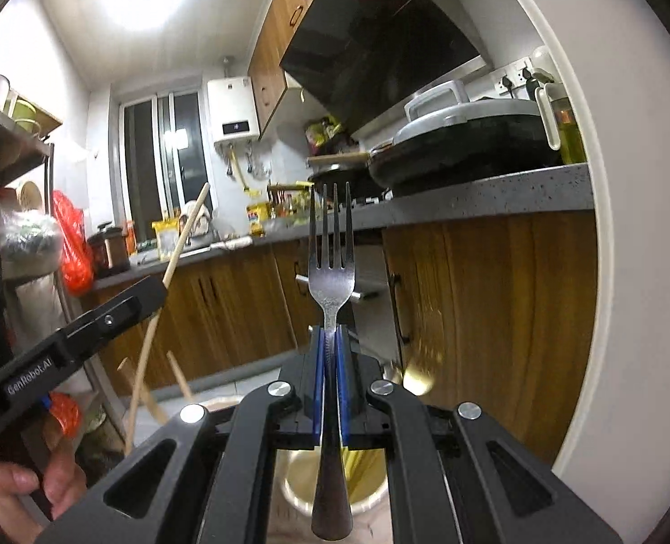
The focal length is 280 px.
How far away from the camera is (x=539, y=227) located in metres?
0.248

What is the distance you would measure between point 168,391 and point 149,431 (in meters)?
0.312

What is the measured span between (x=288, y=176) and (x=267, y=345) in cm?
113.8

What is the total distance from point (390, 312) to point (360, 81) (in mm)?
1014

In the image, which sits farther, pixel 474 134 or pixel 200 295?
pixel 200 295

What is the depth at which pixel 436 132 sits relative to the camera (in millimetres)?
308

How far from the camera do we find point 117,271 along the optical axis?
1252 mm

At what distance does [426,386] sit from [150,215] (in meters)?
2.140

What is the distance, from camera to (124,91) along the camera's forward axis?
1.437 metres

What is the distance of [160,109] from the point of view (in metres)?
1.692

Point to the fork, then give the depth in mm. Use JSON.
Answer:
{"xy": [331, 279], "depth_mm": 158}

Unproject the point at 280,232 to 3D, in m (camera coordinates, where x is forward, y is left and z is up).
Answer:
(1.180, 0.237, 0.170)

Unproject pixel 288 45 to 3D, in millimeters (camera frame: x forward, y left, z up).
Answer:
(1012, 220, 1109)

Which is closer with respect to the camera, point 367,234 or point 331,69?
point 367,234

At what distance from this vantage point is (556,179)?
0.192 meters

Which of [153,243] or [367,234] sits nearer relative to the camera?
[367,234]

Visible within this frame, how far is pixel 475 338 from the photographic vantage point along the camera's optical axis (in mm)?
383

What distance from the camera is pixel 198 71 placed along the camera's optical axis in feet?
5.481
